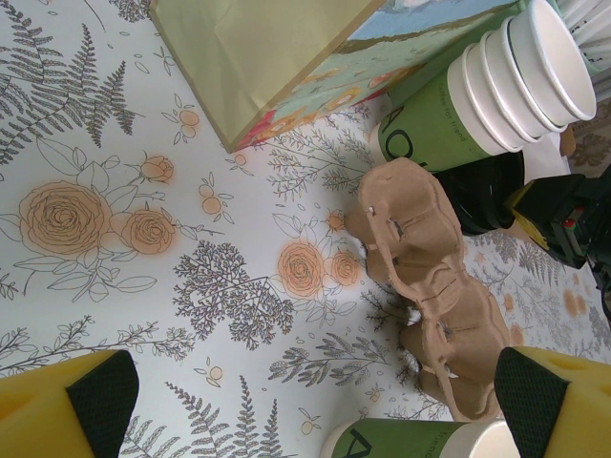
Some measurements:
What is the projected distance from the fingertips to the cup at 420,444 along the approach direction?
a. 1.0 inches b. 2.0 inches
b
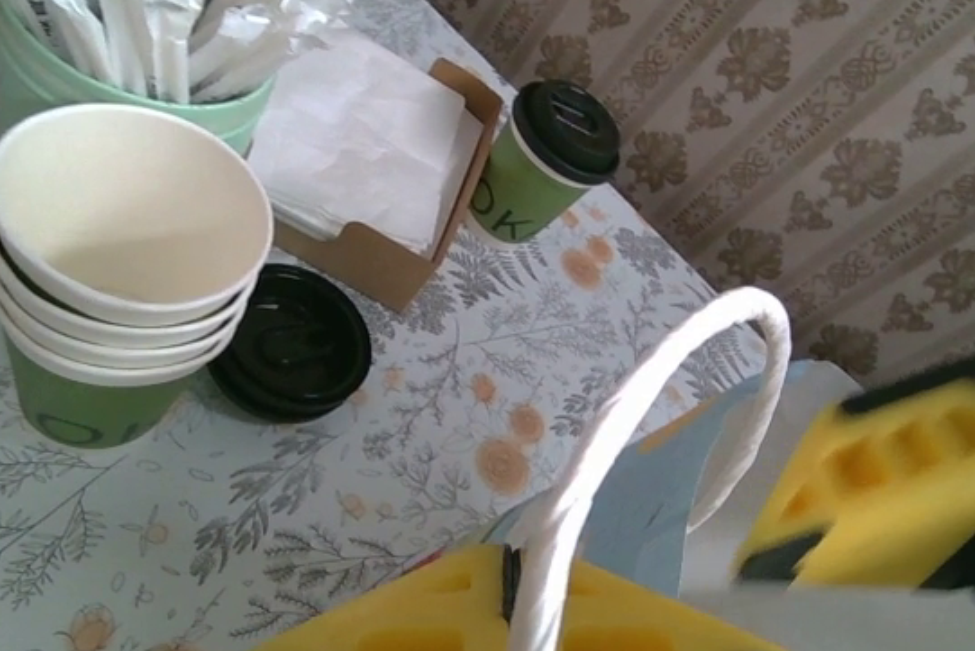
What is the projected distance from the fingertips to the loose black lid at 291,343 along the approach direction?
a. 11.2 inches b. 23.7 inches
a
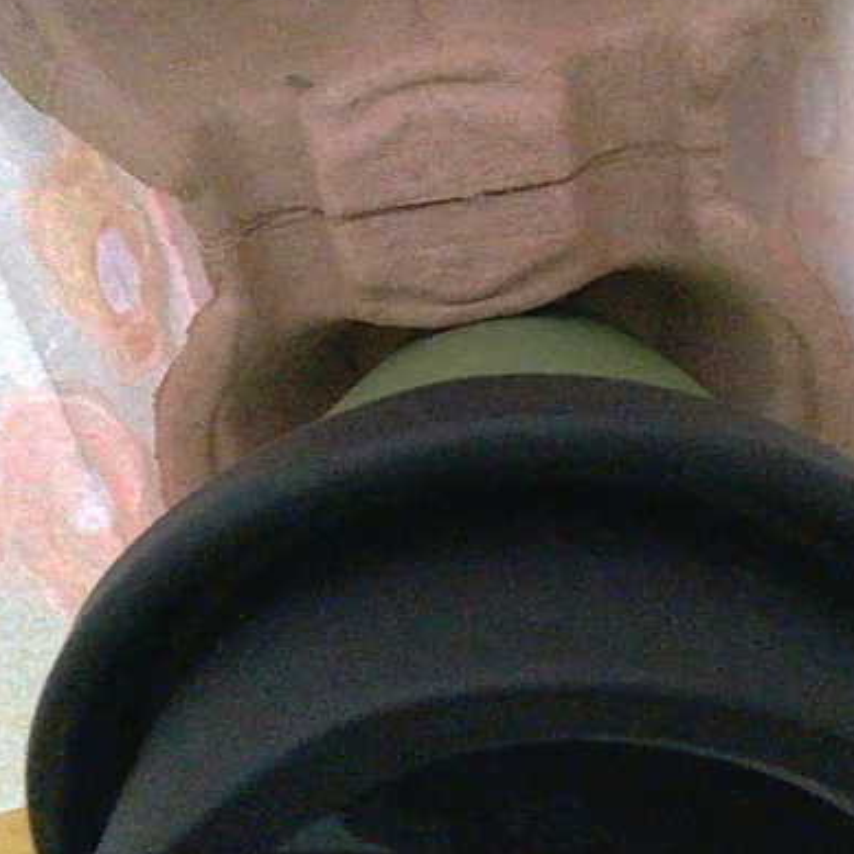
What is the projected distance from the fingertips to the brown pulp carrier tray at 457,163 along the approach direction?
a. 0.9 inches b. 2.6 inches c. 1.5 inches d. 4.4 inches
b
